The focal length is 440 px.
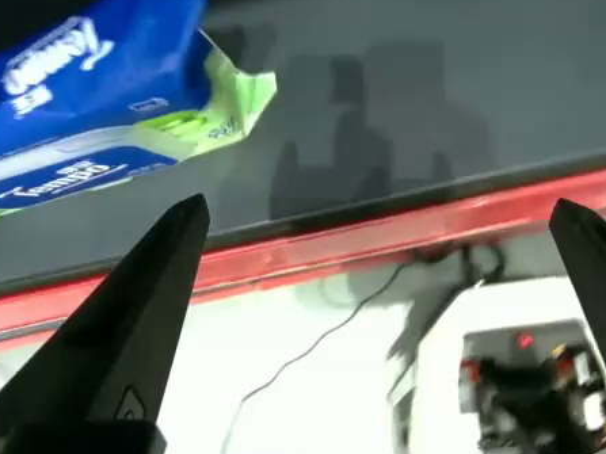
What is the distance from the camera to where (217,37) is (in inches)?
10.55

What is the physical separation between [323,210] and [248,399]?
103.0cm

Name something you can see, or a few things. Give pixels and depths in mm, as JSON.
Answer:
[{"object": "wipes pack", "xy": [65, 96], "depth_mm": 168}]

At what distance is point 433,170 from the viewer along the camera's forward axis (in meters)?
0.25

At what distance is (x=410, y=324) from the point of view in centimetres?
104.1

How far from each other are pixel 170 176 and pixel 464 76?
0.587ft

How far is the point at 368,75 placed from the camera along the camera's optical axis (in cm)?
25.4

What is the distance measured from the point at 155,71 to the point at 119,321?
0.344 feet

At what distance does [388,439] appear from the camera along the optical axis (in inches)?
40.17

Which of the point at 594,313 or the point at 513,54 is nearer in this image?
the point at 594,313

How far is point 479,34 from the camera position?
0.25m

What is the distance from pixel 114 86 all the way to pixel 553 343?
0.95 m

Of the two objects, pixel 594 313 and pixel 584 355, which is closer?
pixel 594 313

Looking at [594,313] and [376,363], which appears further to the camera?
[376,363]

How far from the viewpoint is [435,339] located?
2.929ft

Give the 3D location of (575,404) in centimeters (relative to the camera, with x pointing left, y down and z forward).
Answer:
(-58.9, 38.5, 89.8)

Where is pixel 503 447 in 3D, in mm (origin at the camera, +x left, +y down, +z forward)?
(-415, 458, 874)

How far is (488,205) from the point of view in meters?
0.25
